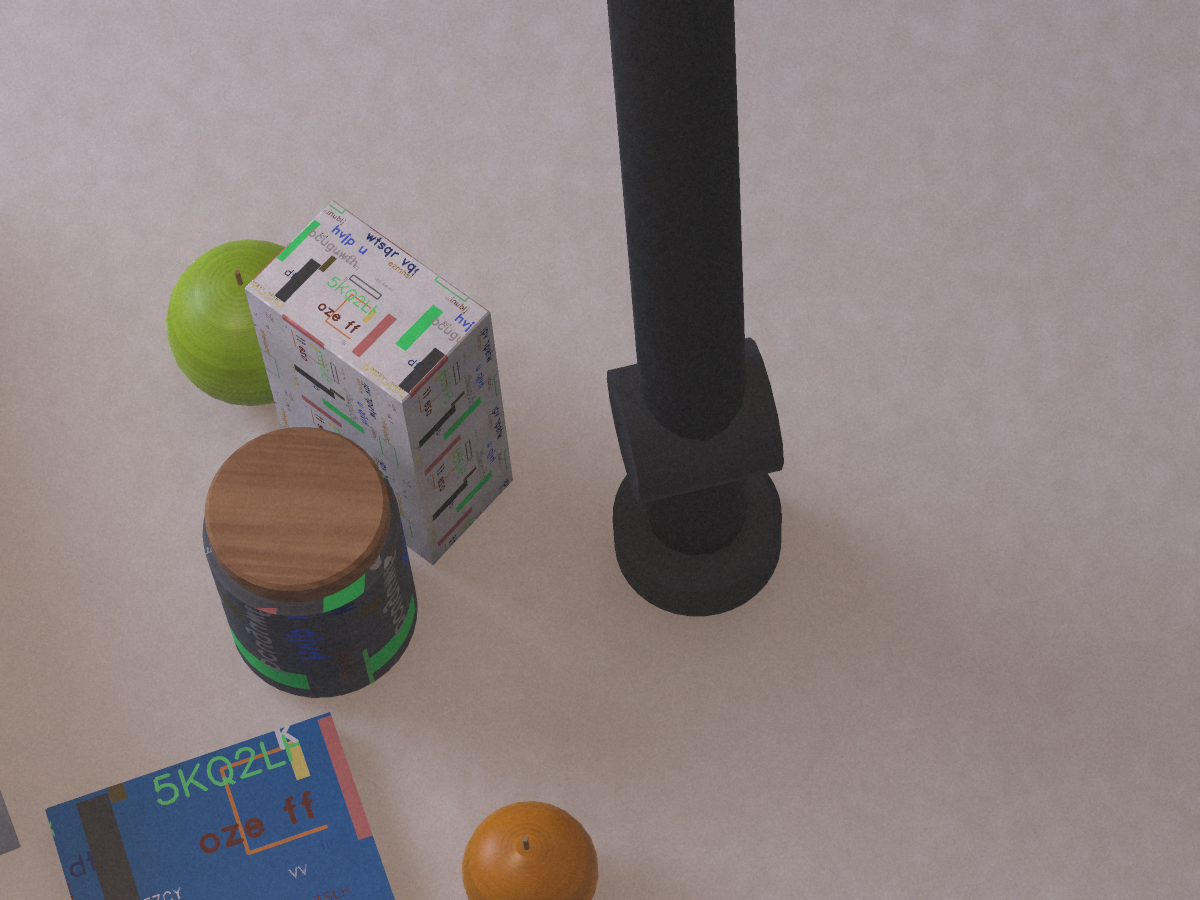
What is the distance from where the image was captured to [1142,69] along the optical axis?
1.637 meters

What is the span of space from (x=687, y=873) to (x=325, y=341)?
0.287m

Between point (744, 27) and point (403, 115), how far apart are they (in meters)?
0.180

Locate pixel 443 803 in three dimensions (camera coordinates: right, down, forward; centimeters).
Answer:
(-7.1, 15.9, 146.6)

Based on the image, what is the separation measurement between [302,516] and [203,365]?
0.140 m

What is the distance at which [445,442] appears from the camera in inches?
56.93

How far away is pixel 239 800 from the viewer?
1.456 meters

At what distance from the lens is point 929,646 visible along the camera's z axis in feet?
4.900

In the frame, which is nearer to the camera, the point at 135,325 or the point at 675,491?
the point at 675,491

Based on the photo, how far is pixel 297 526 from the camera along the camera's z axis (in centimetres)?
140.6

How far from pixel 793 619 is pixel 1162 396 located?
212mm

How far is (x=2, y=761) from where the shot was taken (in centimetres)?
148.4

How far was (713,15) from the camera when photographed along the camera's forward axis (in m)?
1.157

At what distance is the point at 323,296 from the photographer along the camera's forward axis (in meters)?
1.408

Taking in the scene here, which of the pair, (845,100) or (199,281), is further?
(845,100)

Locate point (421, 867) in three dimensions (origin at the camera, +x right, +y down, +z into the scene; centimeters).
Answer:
(-8.0, 18.6, 145.3)

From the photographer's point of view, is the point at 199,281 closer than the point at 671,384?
No
